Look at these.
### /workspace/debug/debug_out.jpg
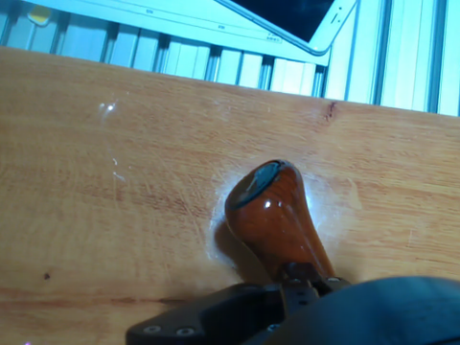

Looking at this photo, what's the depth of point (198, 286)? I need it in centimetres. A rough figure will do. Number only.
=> 33
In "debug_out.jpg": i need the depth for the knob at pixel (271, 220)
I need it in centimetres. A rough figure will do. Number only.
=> 20
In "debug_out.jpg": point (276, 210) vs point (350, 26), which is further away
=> point (350, 26)
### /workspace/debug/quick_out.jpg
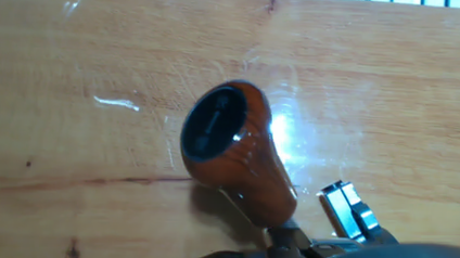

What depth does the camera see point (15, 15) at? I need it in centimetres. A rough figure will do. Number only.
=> 44
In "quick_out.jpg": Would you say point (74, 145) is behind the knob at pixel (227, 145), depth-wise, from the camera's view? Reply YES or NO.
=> YES
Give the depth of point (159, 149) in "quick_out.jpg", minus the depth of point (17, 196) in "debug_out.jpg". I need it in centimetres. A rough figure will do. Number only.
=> 8
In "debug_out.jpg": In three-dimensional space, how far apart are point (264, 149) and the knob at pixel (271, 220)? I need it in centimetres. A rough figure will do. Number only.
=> 15
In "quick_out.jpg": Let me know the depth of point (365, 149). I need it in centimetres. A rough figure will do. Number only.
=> 42
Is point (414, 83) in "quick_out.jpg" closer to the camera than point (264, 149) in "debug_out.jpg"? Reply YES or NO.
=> NO
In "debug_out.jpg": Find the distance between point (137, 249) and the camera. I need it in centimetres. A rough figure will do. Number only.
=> 33
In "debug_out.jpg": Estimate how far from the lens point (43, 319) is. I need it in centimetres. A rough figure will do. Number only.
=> 33
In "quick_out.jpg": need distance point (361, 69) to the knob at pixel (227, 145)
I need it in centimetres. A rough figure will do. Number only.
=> 25
